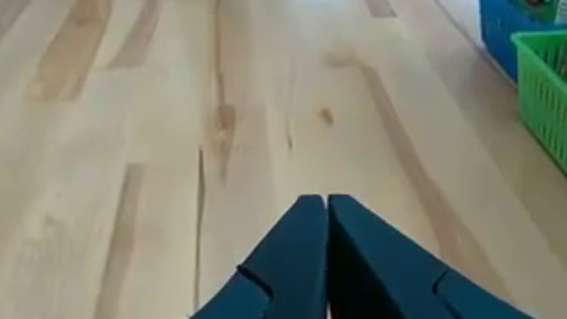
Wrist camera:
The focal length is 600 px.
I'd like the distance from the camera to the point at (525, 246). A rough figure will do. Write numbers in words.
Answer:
three hundred two millimetres
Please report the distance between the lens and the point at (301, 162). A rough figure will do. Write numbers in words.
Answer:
three hundred sixty-one millimetres
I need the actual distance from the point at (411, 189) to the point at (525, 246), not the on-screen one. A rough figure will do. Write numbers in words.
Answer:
sixty-seven millimetres
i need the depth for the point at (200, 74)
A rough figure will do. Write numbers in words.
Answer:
four hundred fifty-two millimetres
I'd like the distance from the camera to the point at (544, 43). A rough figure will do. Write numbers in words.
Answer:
three hundred seventy-five millimetres
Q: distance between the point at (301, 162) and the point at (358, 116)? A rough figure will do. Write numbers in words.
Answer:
sixty-five millimetres
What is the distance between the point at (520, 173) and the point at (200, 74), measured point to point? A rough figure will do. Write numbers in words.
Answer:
two hundred thirty-seven millimetres
